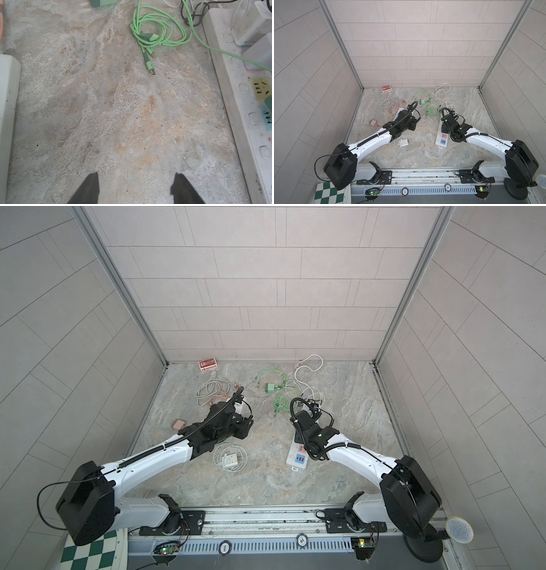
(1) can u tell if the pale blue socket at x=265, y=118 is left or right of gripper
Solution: right
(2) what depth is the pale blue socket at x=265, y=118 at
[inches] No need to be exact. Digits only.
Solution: 10
